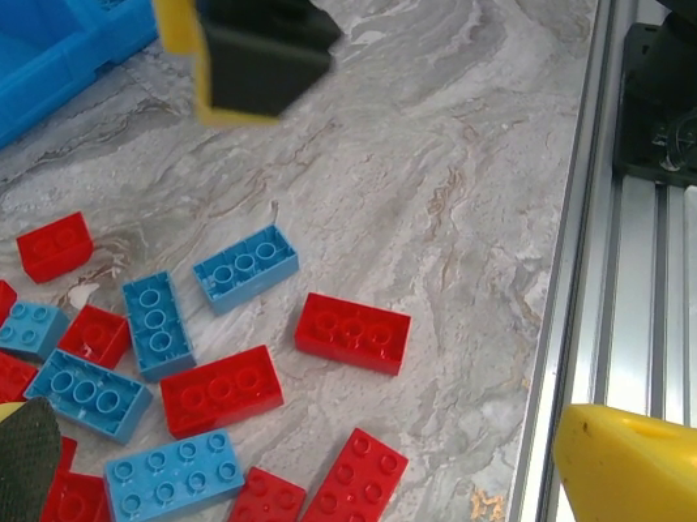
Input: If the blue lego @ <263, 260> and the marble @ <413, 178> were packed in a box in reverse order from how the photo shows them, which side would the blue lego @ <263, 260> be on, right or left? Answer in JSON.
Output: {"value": "right"}
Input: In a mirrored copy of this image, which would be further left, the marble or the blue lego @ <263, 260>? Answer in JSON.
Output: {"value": "the marble"}
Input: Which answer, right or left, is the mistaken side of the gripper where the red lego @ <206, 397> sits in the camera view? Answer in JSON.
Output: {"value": "right"}
